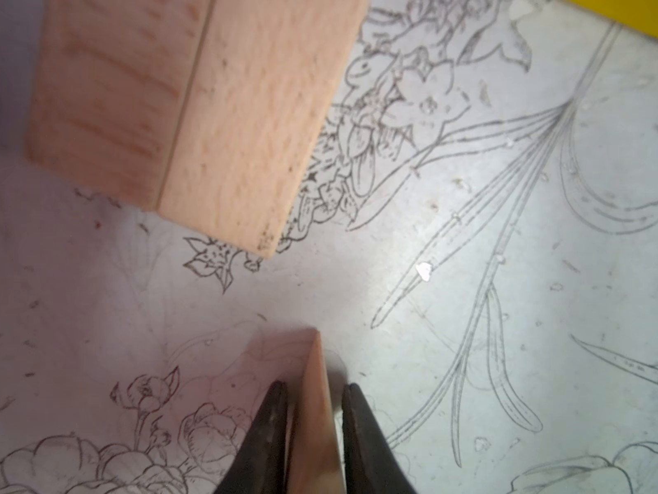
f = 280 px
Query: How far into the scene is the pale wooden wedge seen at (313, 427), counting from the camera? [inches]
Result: 3.0 inches from the camera.
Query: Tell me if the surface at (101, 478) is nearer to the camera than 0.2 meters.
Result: yes
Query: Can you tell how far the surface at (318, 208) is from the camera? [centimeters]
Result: 8.2 centimeters, roughly.
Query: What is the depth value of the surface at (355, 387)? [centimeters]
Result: Approximately 9.2 centimeters.
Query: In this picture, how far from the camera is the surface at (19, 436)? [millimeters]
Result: Depth: 90 millimeters.
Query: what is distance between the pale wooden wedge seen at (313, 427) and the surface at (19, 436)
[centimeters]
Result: Estimated: 10.3 centimeters.
